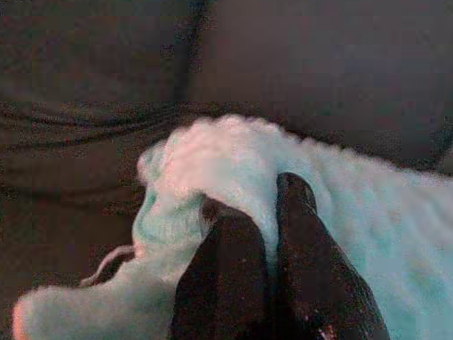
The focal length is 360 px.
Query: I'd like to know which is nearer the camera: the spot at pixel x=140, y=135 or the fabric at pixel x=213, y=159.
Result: Pretty sure it's the fabric at pixel x=213, y=159.
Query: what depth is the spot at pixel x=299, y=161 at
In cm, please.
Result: About 11.6 centimeters.
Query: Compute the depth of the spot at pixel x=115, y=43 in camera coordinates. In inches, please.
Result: Roughly 20.1 inches.
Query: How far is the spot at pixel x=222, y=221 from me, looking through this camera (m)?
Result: That's 0.076 meters.
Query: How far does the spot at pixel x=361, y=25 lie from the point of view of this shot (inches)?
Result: Maybe 20.8 inches.
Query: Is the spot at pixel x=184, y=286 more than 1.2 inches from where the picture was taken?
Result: Yes.
